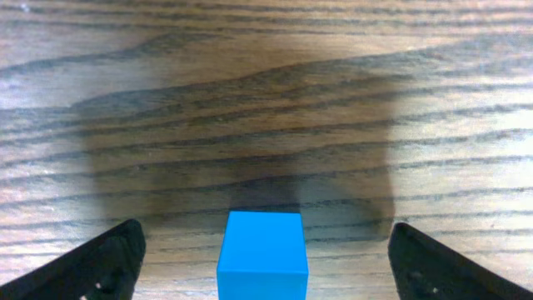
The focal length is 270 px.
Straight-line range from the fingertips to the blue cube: 1.8 centimetres.
